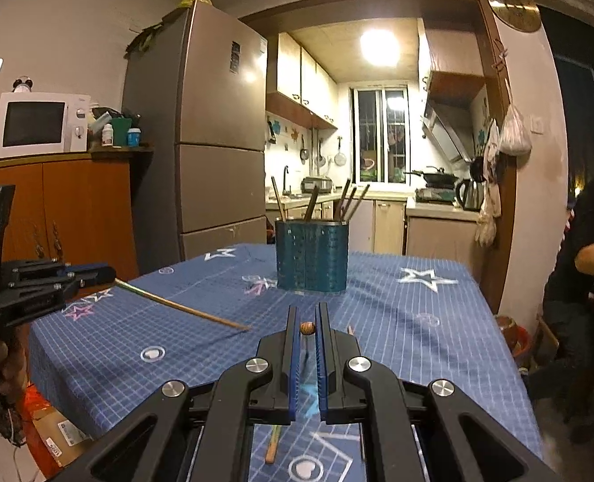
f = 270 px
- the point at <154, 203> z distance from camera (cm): 106
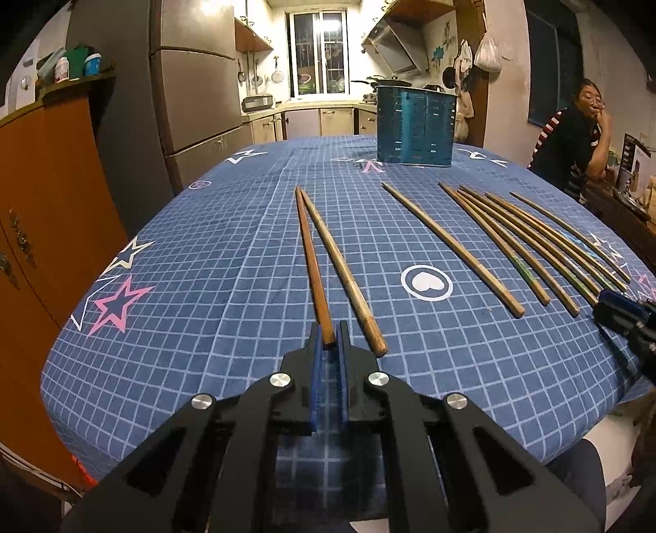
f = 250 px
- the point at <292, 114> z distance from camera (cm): 247
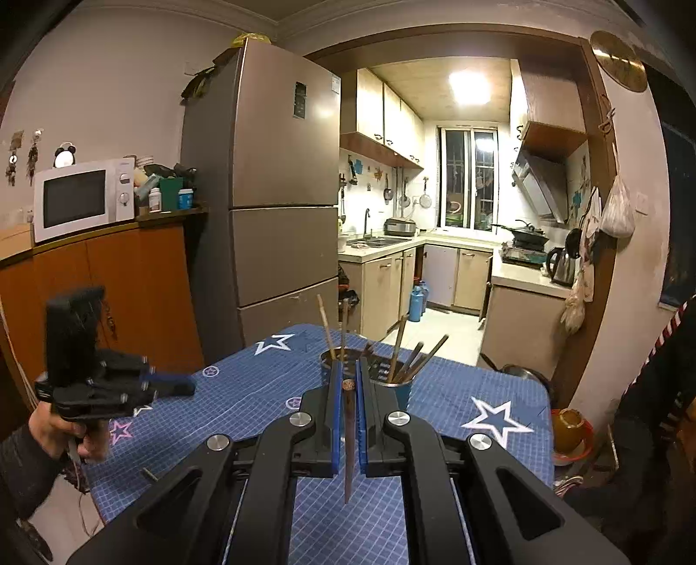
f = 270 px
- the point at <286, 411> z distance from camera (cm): 47
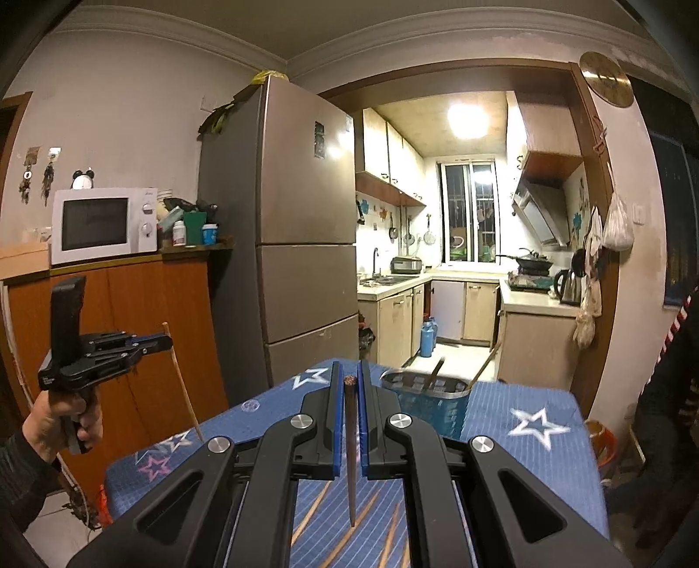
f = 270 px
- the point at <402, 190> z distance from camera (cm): 242
